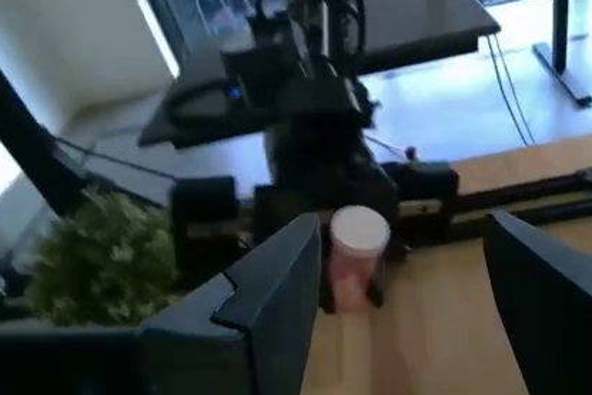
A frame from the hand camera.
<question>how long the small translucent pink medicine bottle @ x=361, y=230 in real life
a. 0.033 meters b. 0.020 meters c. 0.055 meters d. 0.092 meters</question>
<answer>c</answer>
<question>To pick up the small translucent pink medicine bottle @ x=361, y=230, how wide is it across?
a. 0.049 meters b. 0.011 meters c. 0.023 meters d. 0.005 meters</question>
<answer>c</answer>
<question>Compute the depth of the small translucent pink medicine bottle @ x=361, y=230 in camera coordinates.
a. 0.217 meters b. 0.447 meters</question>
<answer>a</answer>
